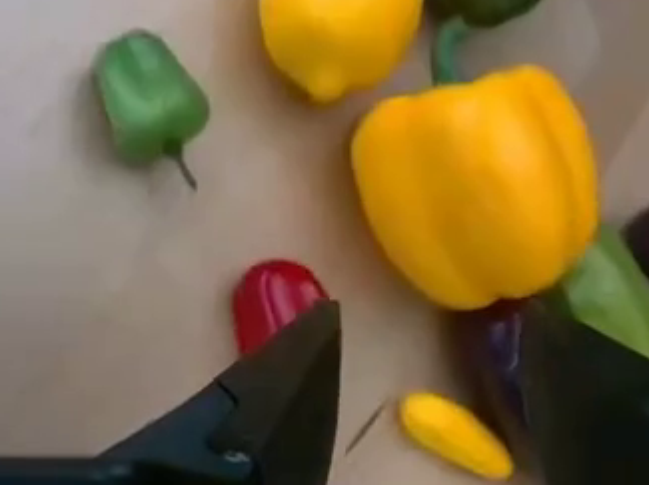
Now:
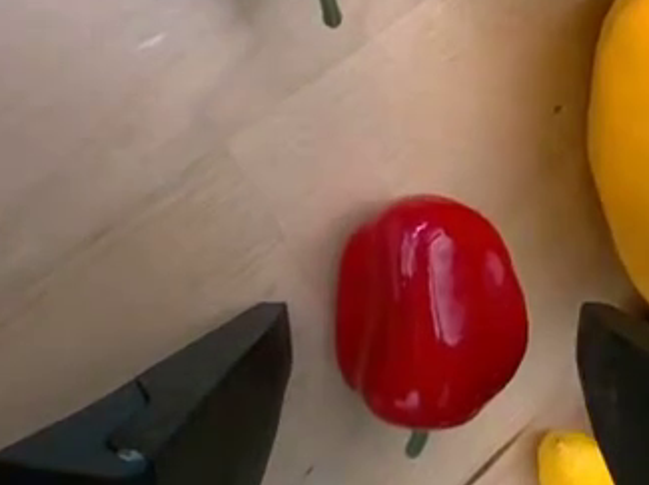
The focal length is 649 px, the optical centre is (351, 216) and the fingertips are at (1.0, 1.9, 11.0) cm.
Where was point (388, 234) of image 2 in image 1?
[248, 286]
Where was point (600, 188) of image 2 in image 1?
[377, 241]
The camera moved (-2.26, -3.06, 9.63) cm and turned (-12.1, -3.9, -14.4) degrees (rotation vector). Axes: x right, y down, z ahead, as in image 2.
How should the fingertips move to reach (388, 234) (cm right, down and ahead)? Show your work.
Match in image 1: (248, 286)
Lens distortion: small
Corrected for the turn = (248, 286) rotated by (12.1, 3.9, 14.4) degrees = (295, 128)
Disparity in y = 128 − 234 = -106 px
Pixels from centre = 128 − 216 = -88 px
Depth = (focal length × move down − pixels from centre × move ahead) ÷ disparity = (649 × (-3.06) − (-88) × 9.63) ÷ (-106) = (-1985.94 − (-847.44)) ÷ (-106) = -1138.5 ÷ (-106) = 10.7 cm
Right of the camera = (x − centre x) × depth ÷ focal length = (388 − 351) × 10.7 ÷ 649 = 0.6 cm
Down from the camera = (y − centre y) × depth ÷ focal length = (234 − 216) × 10.7 ÷ 649 = 0.3 cm
Offset = (right, down, depth) − fingertips = (0.6, 0.3, 10.7) − (1.0, 1.9, 11.0) = (-0.4, -1.6, -0.3) cm
Would the fingertips close on that exact spot? maybe
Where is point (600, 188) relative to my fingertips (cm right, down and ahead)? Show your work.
Match in image 1: (377, 241)
Lens distortion: small
Corrected for the turn = (377, 241) rotated by (12.1, 3.9, 14.4) degrees = (432, 115)
Disparity in x = 432 − 600 = -168 px
Pixels from centre = 432 − 351 = 81 px
Depth = (focal length × move right − pixels from centre × move ahead) ÷ disparity = (649 × (-2.26) − 81 × 9.63) ÷ (-168) = (-1466.74 − 780.03) ÷ (-168) = -2246.77 ÷ (-168) = 13.4 cm
Right of the camera = (x − centre x) × depth ÷ focal length = (600 − 351) × 13.4 ÷ 649 = 5.1 cm
Down from the camera = (y − centre y) × depth ÷ focal length = (188 − 216) × 13.4 ÷ 649 = -0.6 cm
Offset = (right, down, depth) − fingertips = (5.1, -0.6, 13.4) − (1.0, 1.9, 11.0) = (4.1, -2.5, 2.4) cm
Would the fingertips close on that exact spot? no
